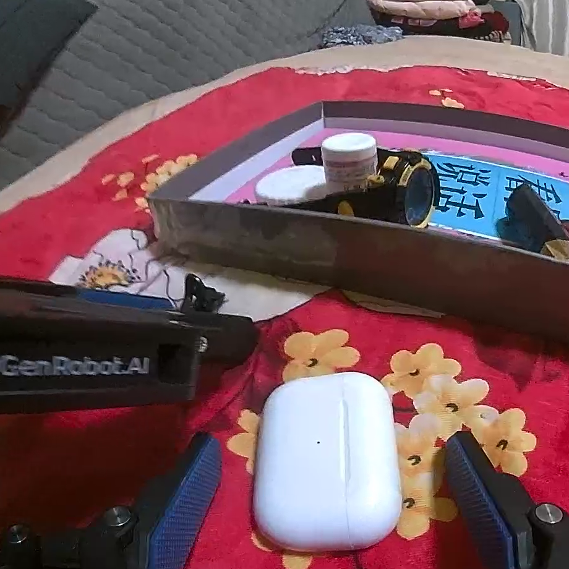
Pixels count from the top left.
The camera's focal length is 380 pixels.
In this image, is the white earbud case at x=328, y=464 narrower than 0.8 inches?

No.

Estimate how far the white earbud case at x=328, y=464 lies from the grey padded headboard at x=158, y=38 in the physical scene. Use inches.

37.9 inches.

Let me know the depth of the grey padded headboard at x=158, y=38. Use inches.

23.5 inches.

